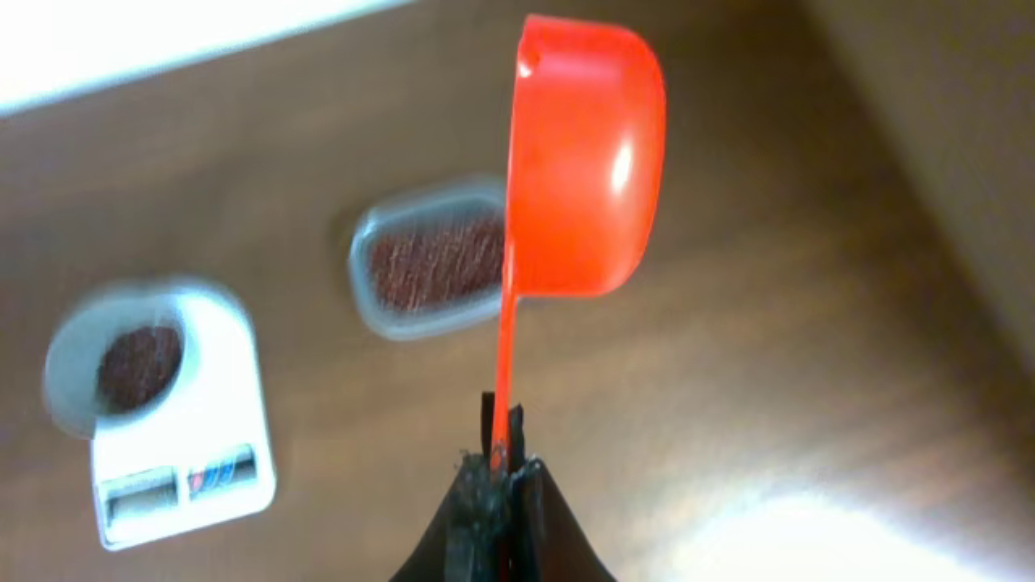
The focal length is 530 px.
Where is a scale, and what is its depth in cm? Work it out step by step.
Location: (181, 458)
Opposite edges: (128, 287), (193, 529)
Size in pixels = sqrt((193 - 128)^2 + (529 - 287)^2) = 251 px
True size: about 23.0 cm
Depth = focal length * true size / size in pixels = 530 * 23.0 / 251 = 48.6 cm
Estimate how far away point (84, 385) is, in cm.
44.9
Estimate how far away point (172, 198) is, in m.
0.574
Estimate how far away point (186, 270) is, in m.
0.549
